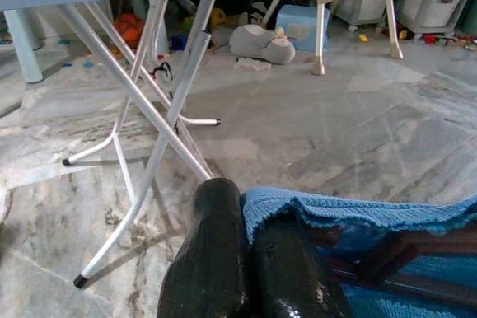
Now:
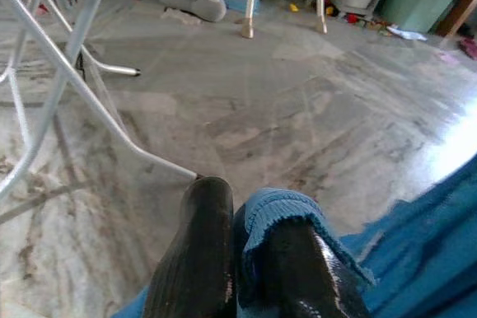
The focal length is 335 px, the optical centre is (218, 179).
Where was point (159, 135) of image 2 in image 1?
[243, 180]
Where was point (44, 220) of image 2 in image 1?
[147, 267]
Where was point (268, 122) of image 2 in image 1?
[352, 157]
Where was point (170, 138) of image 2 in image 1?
[254, 182]
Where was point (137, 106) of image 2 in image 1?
[221, 153]
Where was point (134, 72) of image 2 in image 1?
[215, 121]
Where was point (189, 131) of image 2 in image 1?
[272, 173]
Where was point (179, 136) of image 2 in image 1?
[262, 179]
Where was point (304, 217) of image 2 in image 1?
on the gripper
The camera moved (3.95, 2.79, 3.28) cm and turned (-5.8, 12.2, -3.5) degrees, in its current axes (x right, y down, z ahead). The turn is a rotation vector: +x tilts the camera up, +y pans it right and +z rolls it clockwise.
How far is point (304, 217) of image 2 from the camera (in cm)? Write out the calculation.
In image 1: it moves with the camera, so can't triangulate
Depth: about 6.8 cm
